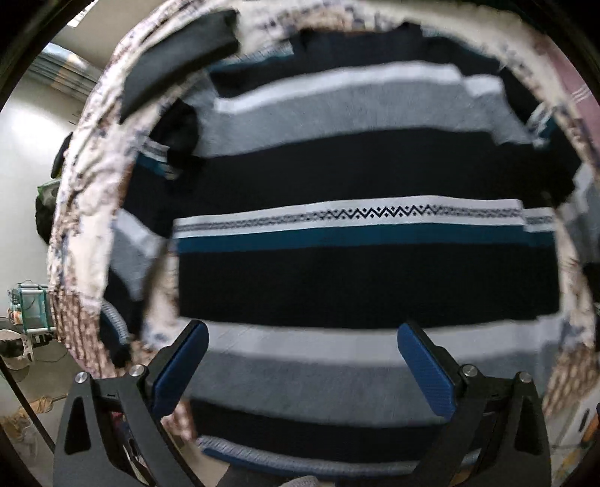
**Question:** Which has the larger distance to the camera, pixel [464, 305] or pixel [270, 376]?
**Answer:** pixel [270, 376]

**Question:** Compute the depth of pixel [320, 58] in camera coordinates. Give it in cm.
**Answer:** approximately 21.9 centimetres

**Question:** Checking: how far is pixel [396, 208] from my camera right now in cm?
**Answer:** approximately 18.5 centimetres

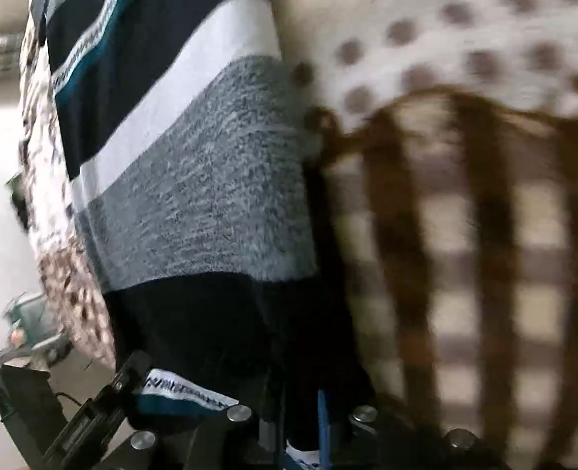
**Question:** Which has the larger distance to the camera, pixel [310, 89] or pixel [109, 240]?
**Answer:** pixel [109, 240]

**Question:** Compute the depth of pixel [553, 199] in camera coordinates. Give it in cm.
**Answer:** approximately 6.3 centimetres

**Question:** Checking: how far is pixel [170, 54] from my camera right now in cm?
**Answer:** approximately 12.6 centimetres

